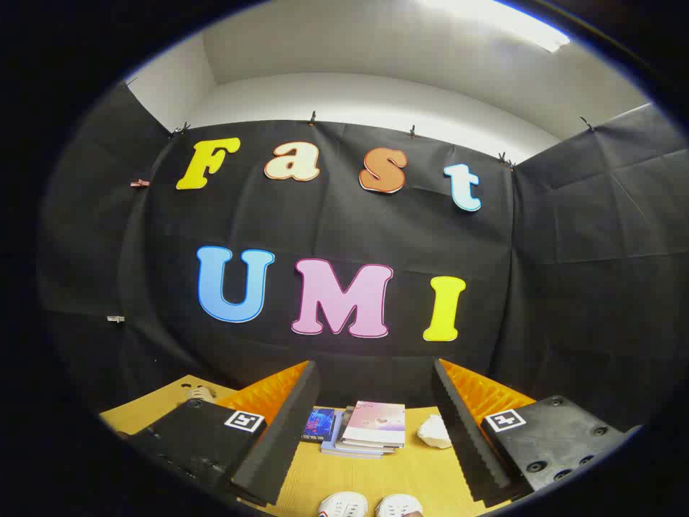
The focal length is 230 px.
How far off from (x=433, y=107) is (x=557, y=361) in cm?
169.2

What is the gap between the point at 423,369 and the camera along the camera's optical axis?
2.623 ft

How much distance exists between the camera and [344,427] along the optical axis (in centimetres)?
51.0

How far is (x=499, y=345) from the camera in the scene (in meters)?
0.81

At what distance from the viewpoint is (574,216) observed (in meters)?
0.53

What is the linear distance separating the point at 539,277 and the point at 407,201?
65.5 cm

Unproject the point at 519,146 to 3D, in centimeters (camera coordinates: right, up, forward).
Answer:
(113.0, 90.7, 108.1)

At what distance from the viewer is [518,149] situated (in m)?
1.07

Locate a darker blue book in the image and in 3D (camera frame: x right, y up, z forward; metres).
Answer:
[318,424], at (-0.099, -0.531, 0.507)

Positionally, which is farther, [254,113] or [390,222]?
[254,113]

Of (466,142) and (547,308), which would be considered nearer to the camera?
(547,308)

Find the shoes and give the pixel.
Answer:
[349, 505]

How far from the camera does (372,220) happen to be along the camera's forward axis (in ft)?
2.96

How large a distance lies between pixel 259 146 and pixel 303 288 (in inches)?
31.46

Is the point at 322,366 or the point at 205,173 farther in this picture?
the point at 205,173

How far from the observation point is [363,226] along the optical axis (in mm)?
898

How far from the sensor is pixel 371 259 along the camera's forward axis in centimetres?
87.6

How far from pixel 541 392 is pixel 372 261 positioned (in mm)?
923

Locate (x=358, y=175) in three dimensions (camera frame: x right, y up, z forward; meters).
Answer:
(0.049, 0.400, 0.936)
